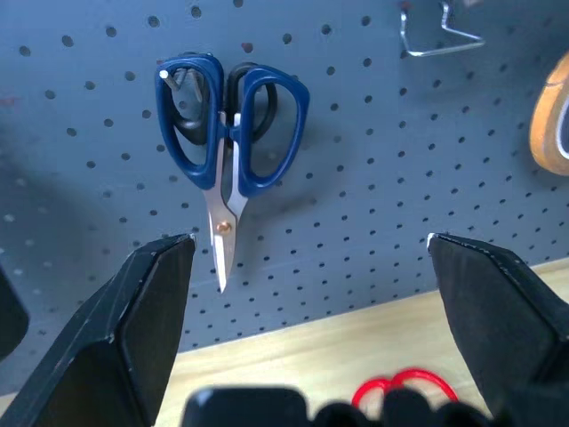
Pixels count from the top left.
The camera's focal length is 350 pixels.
Q1. Give the depth of pixel (274, 13) relative to the camera. (Unit: mm)
A1. 198 millimetres

Q2. Please verify whether the lens is less than 500 millimetres from pixel (524, 25).
A2. yes

Q3. Using depth, how far is pixel (274, 13) from pixel (255, 20)? (Unit: mm)
A3. 11 millimetres

